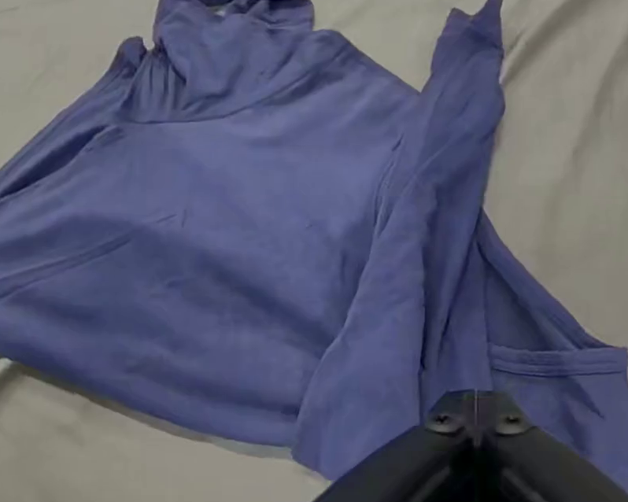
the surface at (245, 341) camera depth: 9.4 inches
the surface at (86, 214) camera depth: 12.5 inches
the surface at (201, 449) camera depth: 8.9 inches
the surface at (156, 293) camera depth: 10.6 inches
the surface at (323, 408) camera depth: 8.3 inches
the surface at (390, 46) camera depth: 13.7 inches
